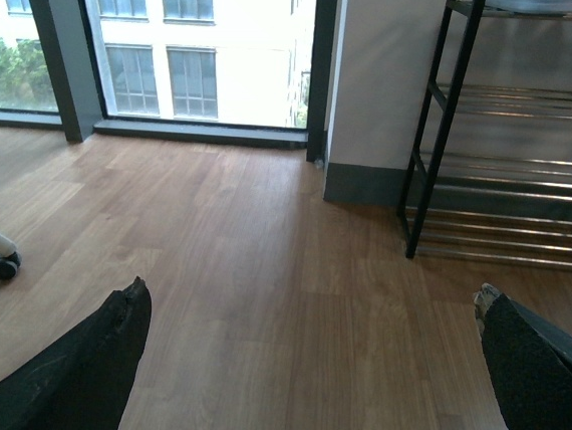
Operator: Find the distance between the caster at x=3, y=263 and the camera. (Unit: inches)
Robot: Somewhere near 32.3 inches.
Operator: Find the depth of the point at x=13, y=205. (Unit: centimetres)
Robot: The point at x=13, y=205 sits about 106.6 centimetres away.
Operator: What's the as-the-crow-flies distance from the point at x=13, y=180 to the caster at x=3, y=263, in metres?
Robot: Just about 0.478 metres.
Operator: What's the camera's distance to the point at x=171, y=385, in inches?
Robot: It's 25.7 inches away.
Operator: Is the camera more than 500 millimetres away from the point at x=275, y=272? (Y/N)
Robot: Y.
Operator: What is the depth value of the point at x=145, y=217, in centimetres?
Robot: That's 103.9 centimetres.
